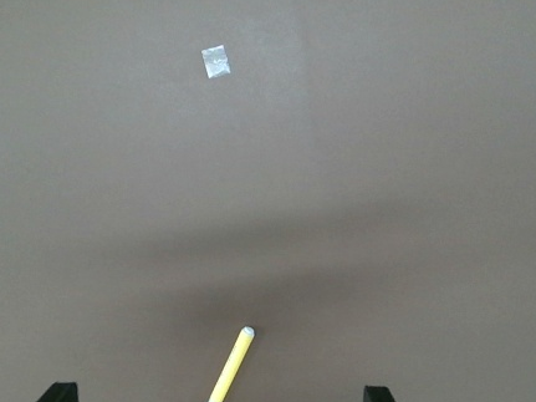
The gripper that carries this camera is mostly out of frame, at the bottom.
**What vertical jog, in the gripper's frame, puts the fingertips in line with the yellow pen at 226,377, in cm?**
down by 16.1 cm

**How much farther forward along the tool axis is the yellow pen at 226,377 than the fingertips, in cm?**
37.9 cm

